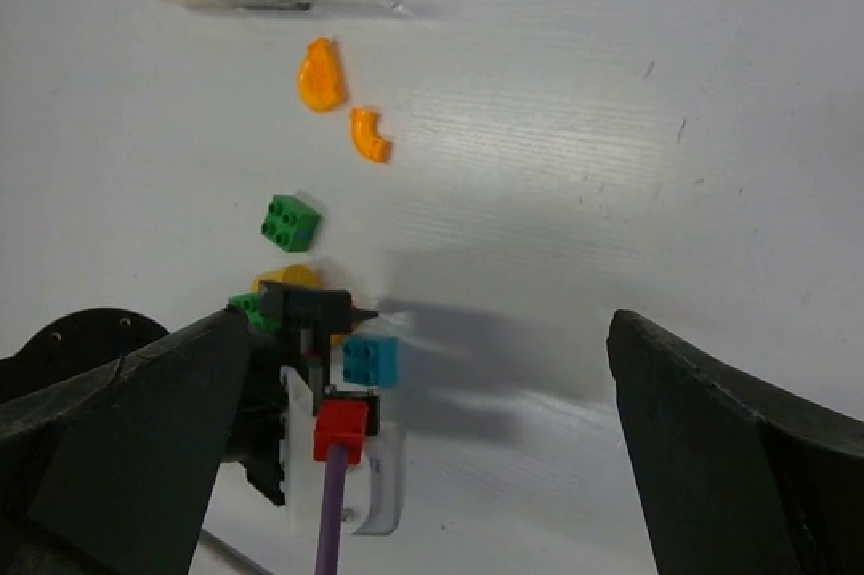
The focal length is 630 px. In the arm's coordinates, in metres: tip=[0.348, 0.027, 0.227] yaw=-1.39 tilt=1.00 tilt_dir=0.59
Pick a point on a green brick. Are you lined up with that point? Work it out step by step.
Green brick: pixel (294, 221)
Spot straight below the gripper: (660, 283)
Gap right in the picture ≈ -0.245 m
Gap up in the picture ≈ 0.039 m
Picture right, in the arm's axes = (cos(yaw), sin(yaw)) = (cos(-1.39), sin(-1.39)) = (0.180, -0.984)
Picture up, in the arm's axes = (-sin(yaw), cos(yaw)) = (0.984, 0.180)
Move = gap right × picture right + gap up × picture up = -0.245 × (0.180, -0.984) + 0.039 × (0.984, 0.180) = (-0.006, 0.248) m
Target = tip + move = (0.348, 0.027) + (-0.006, 0.248) = (0.342, 0.275) m
Length of the move = √((-0.006)² + 0.248²) = 0.248 m
Lined up (within 0.02 m)? 0.248 ≥ 0.02, so no
